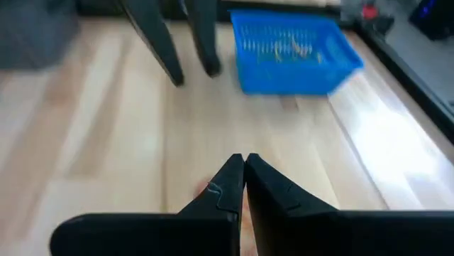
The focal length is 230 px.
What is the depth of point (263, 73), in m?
0.27
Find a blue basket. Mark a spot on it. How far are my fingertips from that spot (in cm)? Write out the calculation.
Where the fingertips would meet: pixel (248, 165), depth ≈ 10.9 cm
Blue basket: pixel (296, 56), depth ≈ 35.8 cm
Forward = object depth - fingertip depth = 35.8 - 10.9 = 24.9 cm
Right of the fingertips ≈ 10.0 cm
Down from the fingertips ≈ -12.7 cm
Distance = sqrt(forward^2 + right^2 + down^2) = sqrt(24.9^2 + 10.0^2 + (-12.7)^2) = 29.7 cm
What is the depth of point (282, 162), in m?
0.24
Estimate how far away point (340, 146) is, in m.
0.26
